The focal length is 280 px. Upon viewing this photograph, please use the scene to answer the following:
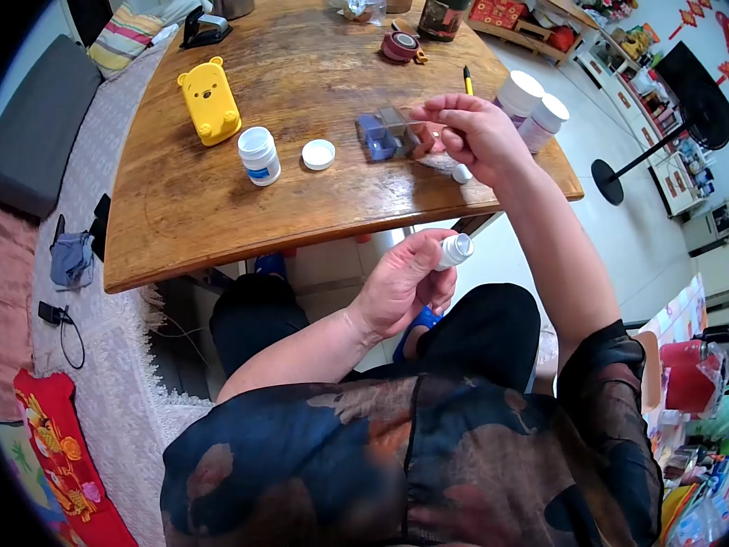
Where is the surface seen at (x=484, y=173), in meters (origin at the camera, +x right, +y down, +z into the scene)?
(0.124, -0.105, 0.263)

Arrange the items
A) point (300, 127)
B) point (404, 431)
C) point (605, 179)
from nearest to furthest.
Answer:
point (404, 431), point (300, 127), point (605, 179)

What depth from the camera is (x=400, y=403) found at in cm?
26.8

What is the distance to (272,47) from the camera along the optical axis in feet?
1.252

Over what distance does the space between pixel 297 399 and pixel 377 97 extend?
0.409 meters

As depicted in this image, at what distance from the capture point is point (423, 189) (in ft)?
1.076

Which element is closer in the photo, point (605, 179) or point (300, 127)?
point (300, 127)

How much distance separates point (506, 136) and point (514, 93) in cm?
10.3

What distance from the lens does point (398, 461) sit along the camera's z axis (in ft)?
0.687

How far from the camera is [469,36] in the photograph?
1.523 feet

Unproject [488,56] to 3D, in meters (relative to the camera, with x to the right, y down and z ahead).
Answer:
(0.264, -0.487, 0.442)

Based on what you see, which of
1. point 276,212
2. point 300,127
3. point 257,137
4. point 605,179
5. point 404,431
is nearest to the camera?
point 404,431

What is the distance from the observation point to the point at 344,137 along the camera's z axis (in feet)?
1.103

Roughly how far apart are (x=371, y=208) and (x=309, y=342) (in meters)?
0.165

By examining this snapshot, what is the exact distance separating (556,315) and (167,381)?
78.6 centimetres

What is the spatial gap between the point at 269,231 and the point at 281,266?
0.578 meters

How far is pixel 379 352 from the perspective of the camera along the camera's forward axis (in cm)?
90.2

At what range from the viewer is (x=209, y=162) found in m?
0.313

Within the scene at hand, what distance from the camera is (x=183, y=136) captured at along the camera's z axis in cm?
31.6

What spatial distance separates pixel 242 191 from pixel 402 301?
0.227 m

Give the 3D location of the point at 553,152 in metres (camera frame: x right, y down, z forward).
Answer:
(0.327, -0.212, 0.377)

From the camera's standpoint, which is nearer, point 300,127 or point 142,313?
point 300,127

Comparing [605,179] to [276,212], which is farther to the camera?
[605,179]
